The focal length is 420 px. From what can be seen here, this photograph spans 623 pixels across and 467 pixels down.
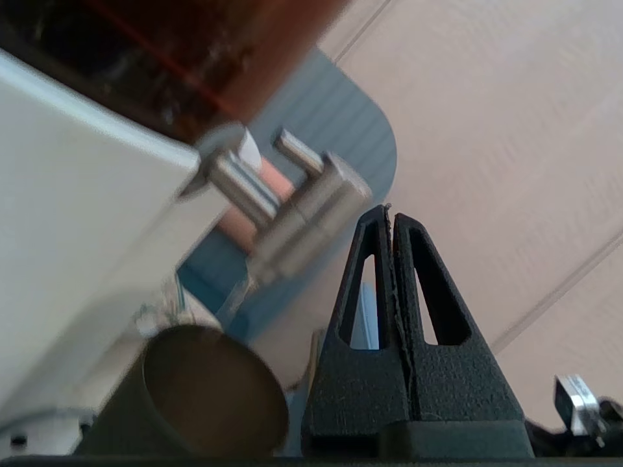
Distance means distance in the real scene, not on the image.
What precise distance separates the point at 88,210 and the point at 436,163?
83.3cm

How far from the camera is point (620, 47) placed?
794mm

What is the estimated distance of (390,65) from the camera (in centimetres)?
86.7

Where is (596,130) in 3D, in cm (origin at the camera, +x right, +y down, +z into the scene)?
(58.8, -21.4, 82.5)

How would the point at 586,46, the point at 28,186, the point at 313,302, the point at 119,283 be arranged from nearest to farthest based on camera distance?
1. the point at 28,186
2. the point at 119,283
3. the point at 586,46
4. the point at 313,302

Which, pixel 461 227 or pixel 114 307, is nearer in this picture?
pixel 114 307

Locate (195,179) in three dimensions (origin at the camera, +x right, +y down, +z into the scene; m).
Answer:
(-0.045, -0.021, 0.170)

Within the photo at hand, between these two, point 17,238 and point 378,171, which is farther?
point 378,171

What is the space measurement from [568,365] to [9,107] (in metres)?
1.096

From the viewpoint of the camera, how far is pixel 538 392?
0.938m

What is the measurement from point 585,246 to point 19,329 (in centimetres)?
99.6

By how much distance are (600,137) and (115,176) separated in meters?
0.972

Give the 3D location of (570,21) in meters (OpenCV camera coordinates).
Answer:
(0.516, -0.423, 0.800)

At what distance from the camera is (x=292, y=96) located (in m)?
0.899

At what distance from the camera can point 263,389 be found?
0.751 feet

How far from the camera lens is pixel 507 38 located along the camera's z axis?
82.4 cm

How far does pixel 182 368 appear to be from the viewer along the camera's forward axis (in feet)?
0.707

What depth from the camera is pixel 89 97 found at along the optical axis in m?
0.129

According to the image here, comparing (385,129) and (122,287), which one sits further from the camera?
(385,129)

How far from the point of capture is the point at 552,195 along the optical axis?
861 millimetres

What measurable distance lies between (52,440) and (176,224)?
16.0 cm

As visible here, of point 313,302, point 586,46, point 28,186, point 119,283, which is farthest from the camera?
point 313,302

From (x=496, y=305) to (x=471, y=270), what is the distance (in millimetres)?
102
